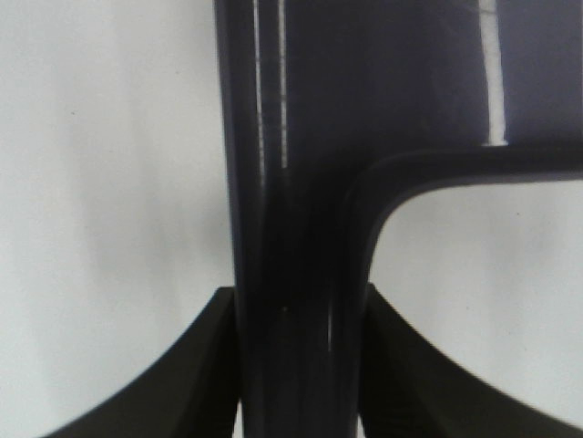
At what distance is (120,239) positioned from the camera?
18.3cm

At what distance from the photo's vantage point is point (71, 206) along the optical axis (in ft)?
0.588

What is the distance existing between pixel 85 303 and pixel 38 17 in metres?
0.112

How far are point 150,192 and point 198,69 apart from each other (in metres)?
0.051

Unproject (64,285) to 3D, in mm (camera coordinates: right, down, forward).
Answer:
(-93, 35, 187)

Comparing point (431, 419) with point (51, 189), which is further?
point (51, 189)

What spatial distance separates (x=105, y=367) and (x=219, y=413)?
12.5 centimetres

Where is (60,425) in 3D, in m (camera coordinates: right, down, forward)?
(-0.102, 0.101, 0.202)

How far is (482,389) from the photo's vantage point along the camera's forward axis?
0.074 metres

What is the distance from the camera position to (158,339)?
0.633ft

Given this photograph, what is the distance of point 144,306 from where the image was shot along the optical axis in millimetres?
189

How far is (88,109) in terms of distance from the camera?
6.73 inches

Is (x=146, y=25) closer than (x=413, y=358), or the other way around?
(x=413, y=358)

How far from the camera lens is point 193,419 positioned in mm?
64

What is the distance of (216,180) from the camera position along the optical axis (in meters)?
0.178

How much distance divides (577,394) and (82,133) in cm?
23.9
